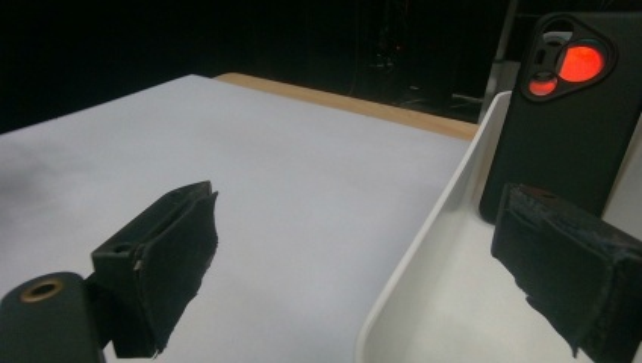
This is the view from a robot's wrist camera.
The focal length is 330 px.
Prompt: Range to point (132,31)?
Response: 1105 mm, roughly.

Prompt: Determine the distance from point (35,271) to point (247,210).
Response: It comes to 167 mm.

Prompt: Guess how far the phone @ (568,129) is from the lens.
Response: It's about 239 mm away.

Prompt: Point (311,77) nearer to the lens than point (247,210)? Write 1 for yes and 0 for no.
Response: 0

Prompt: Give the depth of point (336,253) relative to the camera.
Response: Maybe 259 mm.

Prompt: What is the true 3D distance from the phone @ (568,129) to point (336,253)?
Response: Roughly 195 mm in a straight line.

